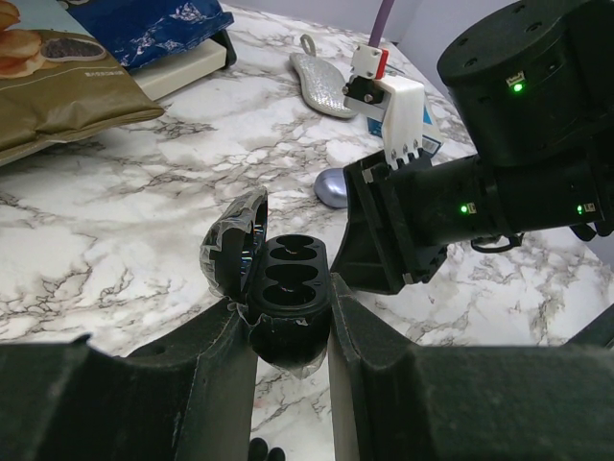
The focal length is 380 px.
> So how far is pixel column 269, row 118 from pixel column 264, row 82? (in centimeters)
approximately 8.6 cm
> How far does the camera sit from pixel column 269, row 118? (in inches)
approximately 18.8 in
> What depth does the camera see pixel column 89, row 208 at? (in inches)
approximately 11.8 in
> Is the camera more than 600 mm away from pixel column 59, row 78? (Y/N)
N
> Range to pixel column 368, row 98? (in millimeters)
approximately 254 mm
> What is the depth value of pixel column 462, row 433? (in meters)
approximately 0.030 m
